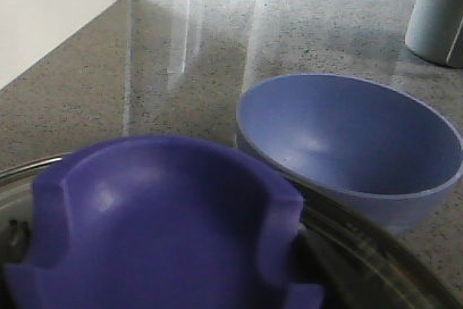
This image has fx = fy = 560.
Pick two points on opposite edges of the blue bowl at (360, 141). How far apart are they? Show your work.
Physical size ~ 15.1 cm
Opposite edges: (254, 87), (450, 189)
Size in pixels = sqrt((450 - 254)**2 + (189 - 87)**2) = 221 px
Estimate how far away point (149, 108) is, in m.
0.511
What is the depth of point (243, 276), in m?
0.110
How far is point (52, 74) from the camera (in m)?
0.549
